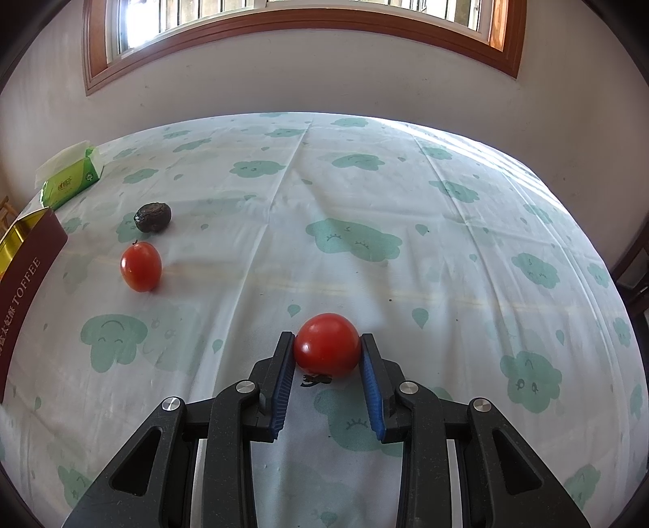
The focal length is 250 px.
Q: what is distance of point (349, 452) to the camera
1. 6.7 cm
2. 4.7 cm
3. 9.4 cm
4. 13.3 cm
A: 3
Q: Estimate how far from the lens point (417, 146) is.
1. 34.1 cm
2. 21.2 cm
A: 1
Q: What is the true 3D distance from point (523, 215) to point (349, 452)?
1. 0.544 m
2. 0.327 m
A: 2
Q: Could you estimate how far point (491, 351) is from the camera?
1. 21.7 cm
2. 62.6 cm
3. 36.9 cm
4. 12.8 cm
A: 4
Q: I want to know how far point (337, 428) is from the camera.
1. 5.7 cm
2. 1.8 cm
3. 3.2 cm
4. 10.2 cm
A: 4
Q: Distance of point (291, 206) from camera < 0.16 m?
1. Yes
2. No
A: 2
